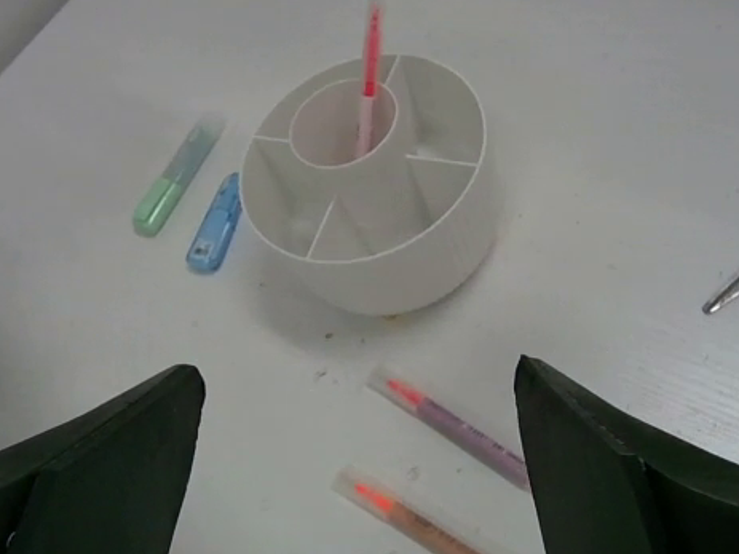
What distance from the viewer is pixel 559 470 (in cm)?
11.1

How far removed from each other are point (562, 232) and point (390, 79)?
0.144 meters

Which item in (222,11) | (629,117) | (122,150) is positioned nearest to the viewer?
(629,117)

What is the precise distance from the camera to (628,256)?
14.97 inches

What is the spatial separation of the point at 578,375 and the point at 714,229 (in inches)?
4.82

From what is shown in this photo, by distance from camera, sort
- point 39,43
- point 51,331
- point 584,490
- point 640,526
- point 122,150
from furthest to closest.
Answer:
point 39,43 → point 122,150 → point 51,331 → point 584,490 → point 640,526

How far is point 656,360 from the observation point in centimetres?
34.7

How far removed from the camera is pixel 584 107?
0.440 metres

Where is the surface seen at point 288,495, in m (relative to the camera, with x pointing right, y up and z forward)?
(-0.049, -0.131, 0.374)

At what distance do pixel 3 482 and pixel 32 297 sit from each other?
49.7 centimetres

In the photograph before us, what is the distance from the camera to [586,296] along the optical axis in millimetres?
376

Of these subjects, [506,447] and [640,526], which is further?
[506,447]

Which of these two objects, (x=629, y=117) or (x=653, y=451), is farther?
(x=629, y=117)

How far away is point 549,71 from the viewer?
0.465 metres

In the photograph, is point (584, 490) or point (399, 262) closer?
point (584, 490)

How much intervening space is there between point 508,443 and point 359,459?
8.7cm

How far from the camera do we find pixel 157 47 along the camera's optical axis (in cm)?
62.7

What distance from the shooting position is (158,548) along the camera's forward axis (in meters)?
0.118

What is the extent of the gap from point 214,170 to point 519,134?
0.806 ft

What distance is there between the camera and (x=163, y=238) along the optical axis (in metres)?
0.503

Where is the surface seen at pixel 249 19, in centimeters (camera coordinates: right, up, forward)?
(-11.3, 24.3, 60.3)

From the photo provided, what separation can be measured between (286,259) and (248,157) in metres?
0.079

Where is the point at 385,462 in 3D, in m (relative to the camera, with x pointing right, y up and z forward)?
(0.009, -0.108, 0.366)
